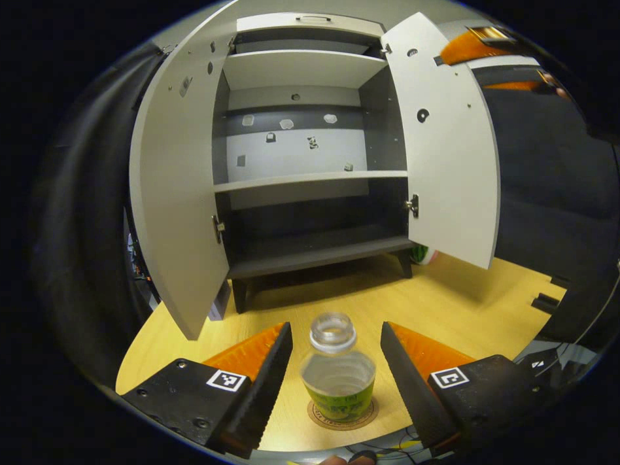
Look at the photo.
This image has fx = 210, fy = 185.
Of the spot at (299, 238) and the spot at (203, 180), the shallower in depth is the spot at (203, 180).
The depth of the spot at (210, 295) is 286 mm.
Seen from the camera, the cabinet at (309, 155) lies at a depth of 655 mm.
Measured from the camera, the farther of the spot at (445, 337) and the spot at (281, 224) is the spot at (281, 224).
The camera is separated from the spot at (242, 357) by 93 mm.
